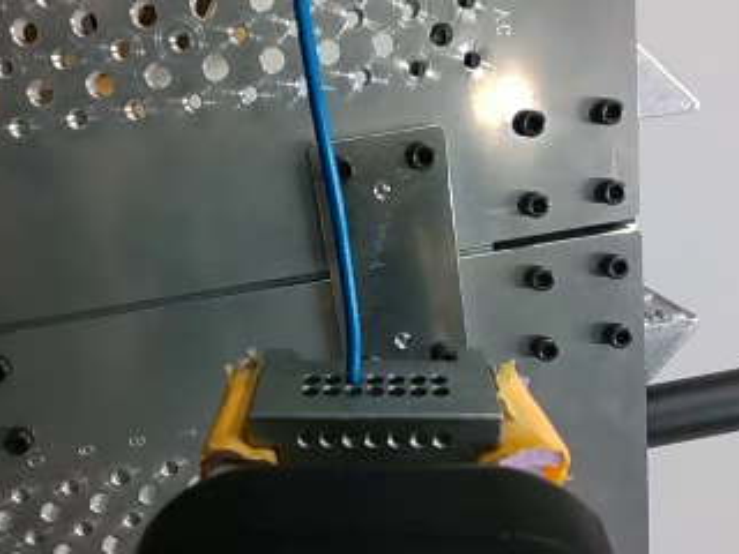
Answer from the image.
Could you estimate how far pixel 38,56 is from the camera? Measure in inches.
9.3 inches
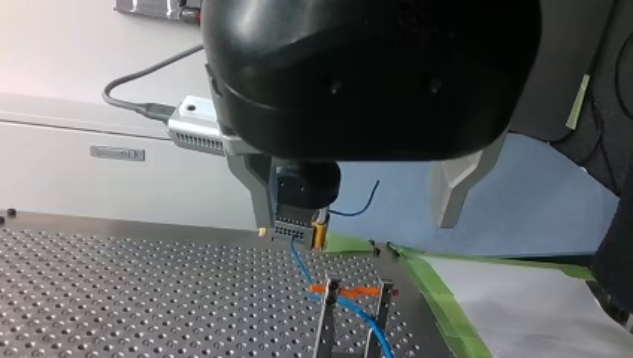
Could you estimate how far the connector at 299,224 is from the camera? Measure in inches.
16.5 inches
